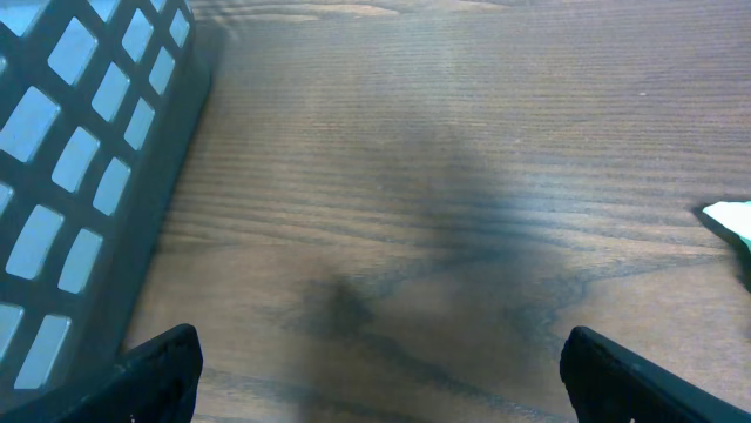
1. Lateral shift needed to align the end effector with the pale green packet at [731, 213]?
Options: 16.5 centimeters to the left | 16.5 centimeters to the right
16.5 centimeters to the right
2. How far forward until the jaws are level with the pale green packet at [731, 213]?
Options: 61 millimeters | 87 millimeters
87 millimeters
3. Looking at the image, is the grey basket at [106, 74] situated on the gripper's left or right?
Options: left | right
left
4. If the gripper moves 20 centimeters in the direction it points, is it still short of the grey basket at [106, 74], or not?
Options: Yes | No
No
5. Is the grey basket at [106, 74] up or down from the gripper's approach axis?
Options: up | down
up
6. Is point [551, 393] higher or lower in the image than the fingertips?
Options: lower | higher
lower
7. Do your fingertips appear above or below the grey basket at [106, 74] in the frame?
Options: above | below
below
